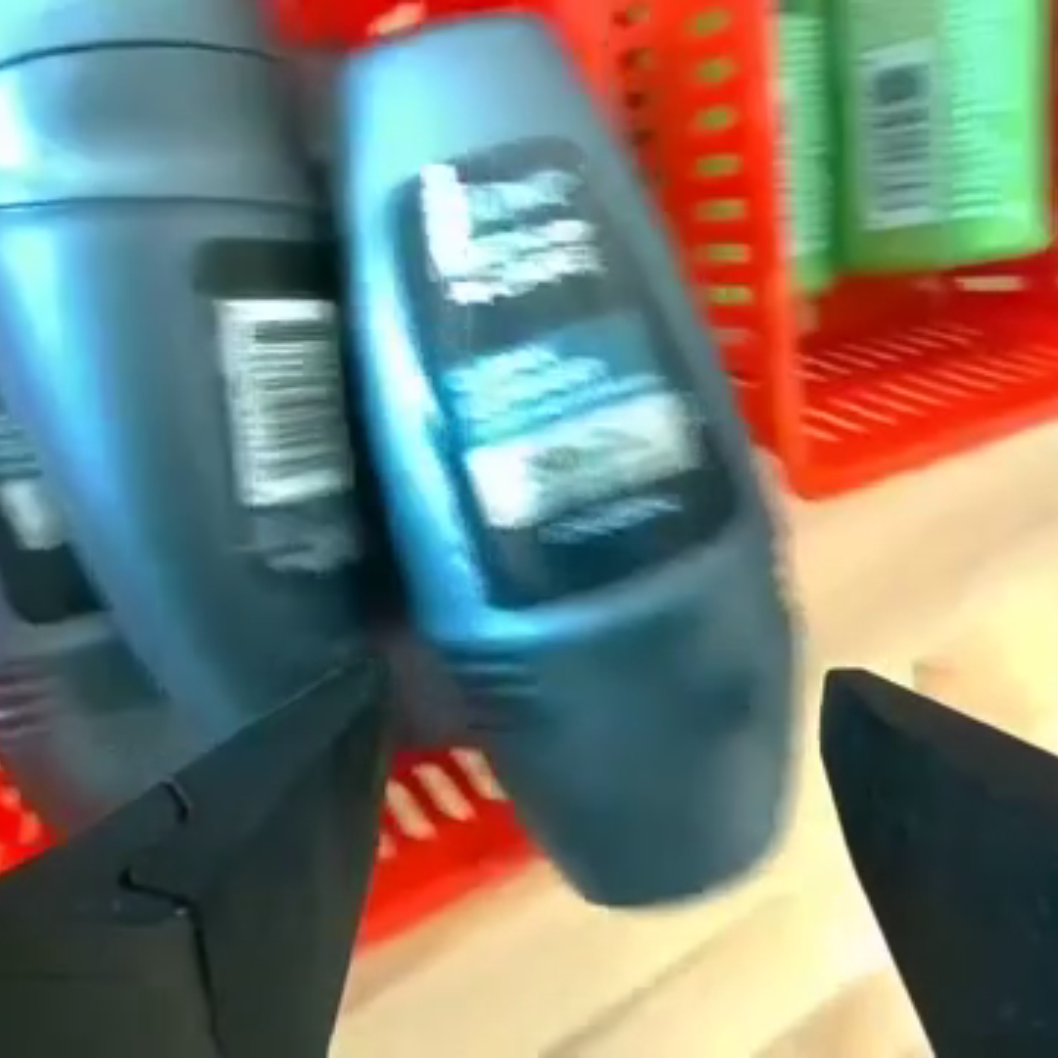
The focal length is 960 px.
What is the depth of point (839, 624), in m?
0.245
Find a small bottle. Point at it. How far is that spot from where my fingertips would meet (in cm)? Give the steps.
Where the fingertips would meet: at (610, 704), depth ~ 11.0 cm
Small bottle: at (941, 60), depth ~ 18.6 cm
Ahead = object depth - fingertip depth = 18.6 - 11.0 = 7.6 cm
Right of the fingertips ~ 7.3 cm
Down from the fingertips ~ -11.3 cm
Distance = sqrt(ahead**2 + right**2 + down**2) = sqrt(7.6**2 + 7.3**2 + (-11.3)**2) = 15.5 cm
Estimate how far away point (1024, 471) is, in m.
0.267
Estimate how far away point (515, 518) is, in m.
0.113
